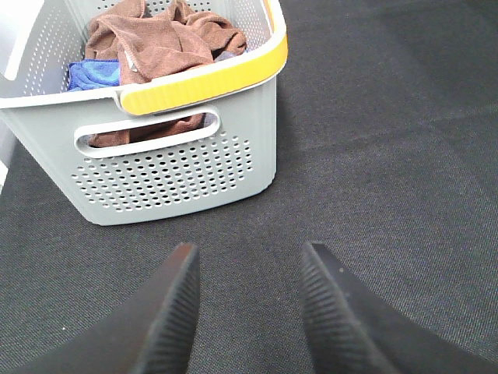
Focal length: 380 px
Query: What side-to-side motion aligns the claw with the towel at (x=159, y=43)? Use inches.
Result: 4.3 inches left
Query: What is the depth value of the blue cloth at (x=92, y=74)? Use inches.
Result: roughly 19.3 inches
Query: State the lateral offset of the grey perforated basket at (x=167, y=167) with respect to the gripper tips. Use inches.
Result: 2.8 inches left
